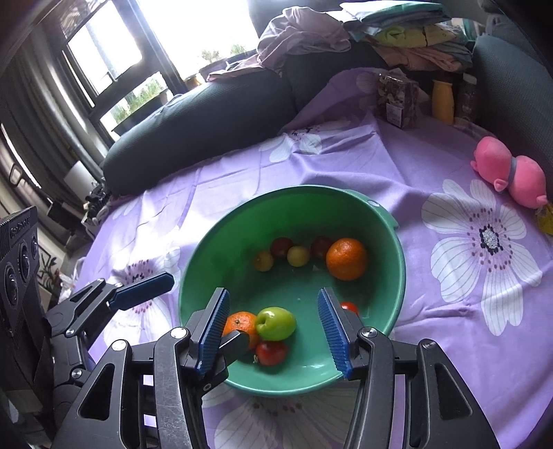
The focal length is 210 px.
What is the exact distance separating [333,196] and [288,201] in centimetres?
5.4

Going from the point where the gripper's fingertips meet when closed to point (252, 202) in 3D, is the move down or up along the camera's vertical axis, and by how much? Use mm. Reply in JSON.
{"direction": "up", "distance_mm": 76}

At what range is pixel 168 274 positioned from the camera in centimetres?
16.1

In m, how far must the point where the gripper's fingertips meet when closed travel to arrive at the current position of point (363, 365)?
0.07

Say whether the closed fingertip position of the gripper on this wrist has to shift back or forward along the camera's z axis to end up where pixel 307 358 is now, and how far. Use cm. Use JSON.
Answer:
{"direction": "forward", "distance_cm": 5.7}

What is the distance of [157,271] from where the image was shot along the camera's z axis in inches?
12.20

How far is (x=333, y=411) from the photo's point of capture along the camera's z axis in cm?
14.0

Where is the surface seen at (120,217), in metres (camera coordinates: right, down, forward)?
(-0.504, -0.064, 0.559)

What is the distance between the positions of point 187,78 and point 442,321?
57.98 inches

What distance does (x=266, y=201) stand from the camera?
0.802 ft

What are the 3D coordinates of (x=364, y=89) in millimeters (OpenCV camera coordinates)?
(219, -361, 396)

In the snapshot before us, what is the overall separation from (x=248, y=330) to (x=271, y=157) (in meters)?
0.36

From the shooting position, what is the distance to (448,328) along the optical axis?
0.493 feet

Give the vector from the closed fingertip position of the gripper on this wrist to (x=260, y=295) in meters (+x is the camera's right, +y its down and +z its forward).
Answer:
(-0.019, 0.033, 0.120)

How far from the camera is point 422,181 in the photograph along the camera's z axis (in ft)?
0.91

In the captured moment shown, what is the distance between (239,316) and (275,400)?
0.10 meters

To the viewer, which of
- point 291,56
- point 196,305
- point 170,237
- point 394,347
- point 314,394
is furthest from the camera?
point 291,56

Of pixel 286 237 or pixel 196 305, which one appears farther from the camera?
pixel 286 237

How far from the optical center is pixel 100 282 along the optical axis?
0.13 metres

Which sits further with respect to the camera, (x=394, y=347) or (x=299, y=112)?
(x=299, y=112)

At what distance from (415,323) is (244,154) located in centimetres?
48.7

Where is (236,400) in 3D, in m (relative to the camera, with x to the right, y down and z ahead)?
(-0.037, 0.154, 0.156)

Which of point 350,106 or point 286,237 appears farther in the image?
point 350,106

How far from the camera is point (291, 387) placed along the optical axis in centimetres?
12.2

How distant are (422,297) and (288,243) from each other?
174 millimetres

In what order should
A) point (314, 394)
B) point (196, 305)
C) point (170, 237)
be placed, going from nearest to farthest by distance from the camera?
1. point (314, 394)
2. point (196, 305)
3. point (170, 237)

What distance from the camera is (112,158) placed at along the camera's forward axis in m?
0.60
